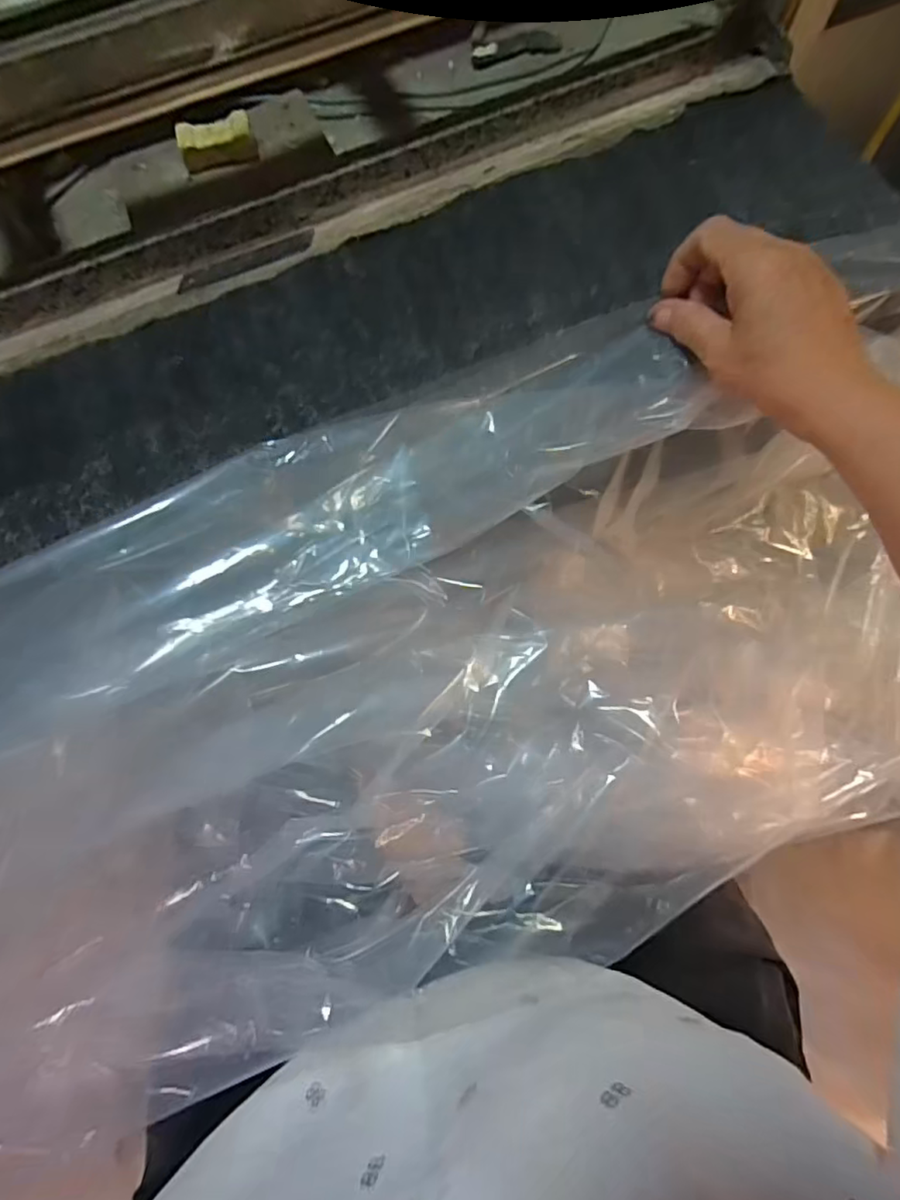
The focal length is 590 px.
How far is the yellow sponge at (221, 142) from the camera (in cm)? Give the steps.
Edges: (178, 150), (253, 133)
Physical size ≈ 5.2 cm
Size in the image = √((253 − 178)² + (150 − 133)²) = 77 px
Distance = focal length × physical size / size in the image = 590 × 5.2 / 77 = 39.8 cm
